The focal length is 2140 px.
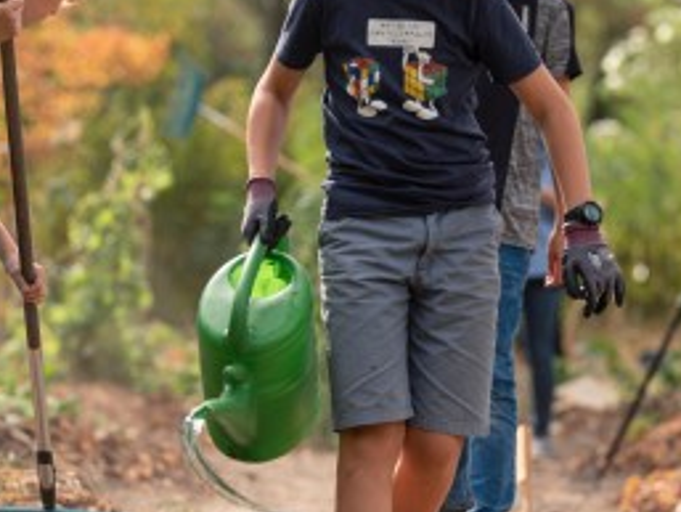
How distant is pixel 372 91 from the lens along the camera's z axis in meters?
4.07

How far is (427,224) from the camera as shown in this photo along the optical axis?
4112mm

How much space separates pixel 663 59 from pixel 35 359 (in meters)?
15.6

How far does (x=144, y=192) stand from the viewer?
28.8 feet

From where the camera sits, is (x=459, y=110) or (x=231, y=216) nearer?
(x=459, y=110)

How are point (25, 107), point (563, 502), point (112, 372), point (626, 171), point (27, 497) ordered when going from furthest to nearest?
point (626, 171), point (25, 107), point (112, 372), point (563, 502), point (27, 497)

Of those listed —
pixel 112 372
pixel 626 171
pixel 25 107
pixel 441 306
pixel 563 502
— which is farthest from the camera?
pixel 626 171

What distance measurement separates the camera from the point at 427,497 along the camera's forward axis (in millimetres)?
4302

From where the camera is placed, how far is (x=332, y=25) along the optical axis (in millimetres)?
4091

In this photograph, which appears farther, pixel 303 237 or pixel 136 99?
pixel 136 99

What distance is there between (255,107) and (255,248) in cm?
48

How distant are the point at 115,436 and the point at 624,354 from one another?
17.1 feet

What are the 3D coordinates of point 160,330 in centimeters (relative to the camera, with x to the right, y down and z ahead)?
(-83, 34, 983)

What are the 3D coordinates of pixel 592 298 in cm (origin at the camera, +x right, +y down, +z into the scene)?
(48, 8, 406)

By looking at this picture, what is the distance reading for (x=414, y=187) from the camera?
4094 mm

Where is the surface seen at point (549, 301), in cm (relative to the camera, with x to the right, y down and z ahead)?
(76, 16, 774)

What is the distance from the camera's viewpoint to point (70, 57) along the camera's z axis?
1405cm

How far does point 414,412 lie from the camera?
417 cm

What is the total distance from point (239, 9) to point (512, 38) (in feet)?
74.2

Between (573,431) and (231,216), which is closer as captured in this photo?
(573,431)

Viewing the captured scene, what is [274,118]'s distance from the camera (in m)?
4.27

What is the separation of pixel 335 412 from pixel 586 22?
2222 centimetres

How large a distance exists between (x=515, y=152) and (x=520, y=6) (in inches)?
14.5
